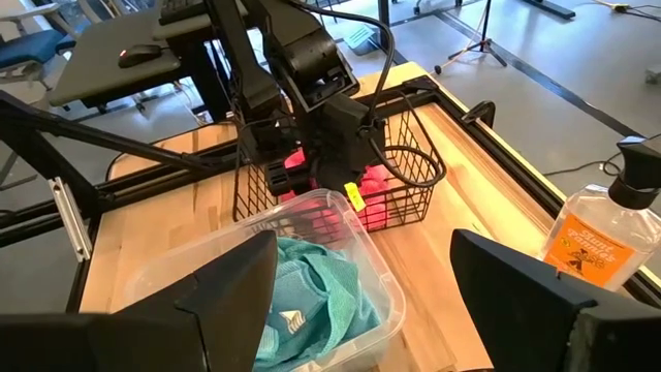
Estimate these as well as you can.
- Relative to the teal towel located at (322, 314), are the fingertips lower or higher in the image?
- Higher
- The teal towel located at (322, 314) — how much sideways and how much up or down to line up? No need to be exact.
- Left by 2 cm, then down by 16 cm
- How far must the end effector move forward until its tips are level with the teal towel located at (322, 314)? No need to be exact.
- 15 cm
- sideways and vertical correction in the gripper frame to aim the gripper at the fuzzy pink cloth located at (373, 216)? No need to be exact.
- Right by 4 cm, then down by 17 cm
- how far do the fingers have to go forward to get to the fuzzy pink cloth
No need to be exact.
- 37 cm
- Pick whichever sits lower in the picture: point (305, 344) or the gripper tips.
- Point (305, 344)
